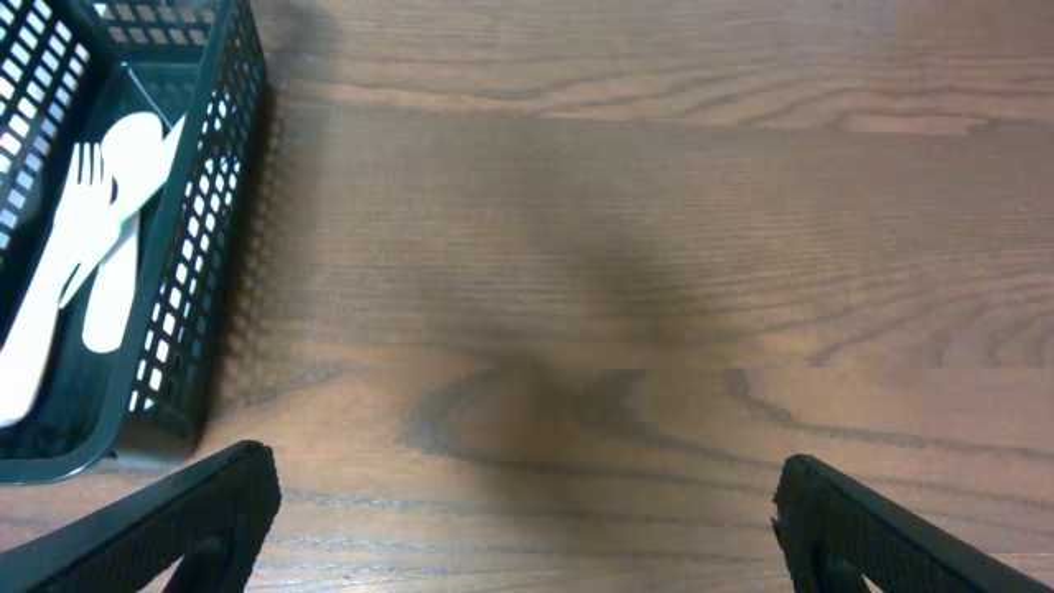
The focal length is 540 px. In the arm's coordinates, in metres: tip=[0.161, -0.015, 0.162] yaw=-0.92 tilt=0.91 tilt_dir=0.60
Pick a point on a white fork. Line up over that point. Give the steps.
White fork: at (89, 182)
Spot straight below the gripper: (498, 542)
Offset right in the image ≈ -0.241 m
Offset up in the image ≈ 0.184 m
Image right, in the arm's axes = (cos(yaw), sin(yaw)) = (cos(-0.92), sin(-0.92)) = (0.606, -0.796)
Image up, in the arm's axes = (-sin(yaw), cos(yaw)) = (0.796, 0.606)
Move = offset right × image right + offset up × image up = -0.241 × (0.606, -0.796) + 0.184 × (0.796, 0.606) = (0.000, 0.303) m
Target = tip + move = (0.161, -0.015) + (0.000, 0.303) = (0.161, 0.288) m
Length of the move = √(0.000² + 0.303²) = 0.303 m
Already lined up (within 0.02 m)? 0.303 ≥ 0.02, so no
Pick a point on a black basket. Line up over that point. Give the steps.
Black basket: at (104, 58)
Spot straight below the gripper: (498, 542)
Offset right in the image ≈ -0.264 m
Offset up in the image ≈ 0.279 m
Image right, in the arm's axes = (cos(yaw), sin(yaw)) = (cos(-0.92), sin(-0.92)) = (0.606, -0.796)
Image up, in the arm's axes = (-sin(yaw), cos(yaw)) = (0.796, 0.606)
Move = offset right × image right + offset up × image up = -0.264 × (0.606, -0.796) + 0.279 × (0.796, 0.606) = (0.062, 0.379) m
Target = tip + move = (0.161, -0.015) + (0.062, 0.379) = (0.223, 0.364) m
Length of the move = √(0.062² + 0.379²) = 0.384 m
Already lined up (within 0.02 m)? 0.384 ≥ 0.02, so no
